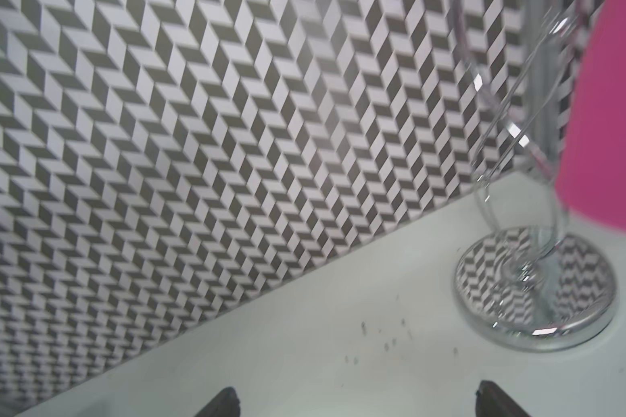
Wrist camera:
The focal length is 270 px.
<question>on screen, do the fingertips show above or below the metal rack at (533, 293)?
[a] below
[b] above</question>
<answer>a</answer>
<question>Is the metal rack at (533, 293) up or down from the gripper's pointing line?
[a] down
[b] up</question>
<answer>a</answer>
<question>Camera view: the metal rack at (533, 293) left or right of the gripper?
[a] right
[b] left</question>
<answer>a</answer>
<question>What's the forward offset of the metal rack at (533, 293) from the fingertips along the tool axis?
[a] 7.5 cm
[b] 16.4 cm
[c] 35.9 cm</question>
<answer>b</answer>
